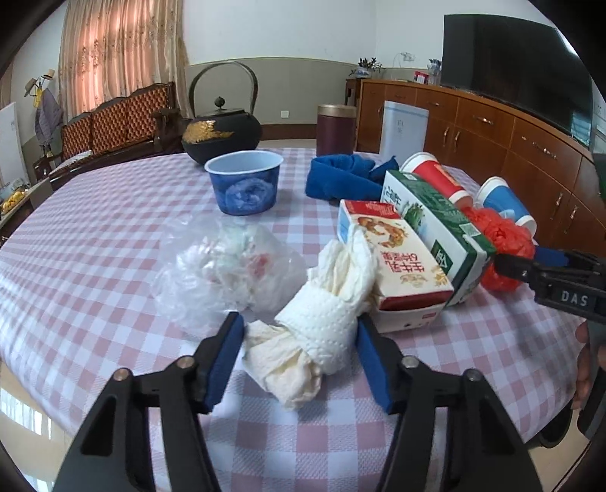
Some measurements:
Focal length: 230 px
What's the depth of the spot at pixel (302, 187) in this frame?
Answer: Around 0.294 meters
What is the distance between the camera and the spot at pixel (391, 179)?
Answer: Around 0.198 meters
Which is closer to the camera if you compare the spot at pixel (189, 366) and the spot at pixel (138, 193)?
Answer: The spot at pixel (189, 366)
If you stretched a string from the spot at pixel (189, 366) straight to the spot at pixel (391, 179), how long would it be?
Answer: Around 0.214 meters
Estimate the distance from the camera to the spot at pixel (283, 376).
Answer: Around 0.095 meters
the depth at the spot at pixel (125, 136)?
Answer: Around 1.634 meters
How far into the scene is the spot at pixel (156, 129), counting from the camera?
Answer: Around 1.452 meters
